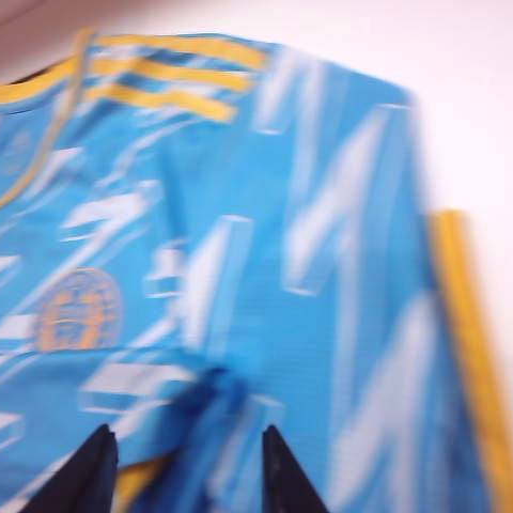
In camera coordinates, the jersey seen at (x=193, y=205) has a depth of 0.272 meters.
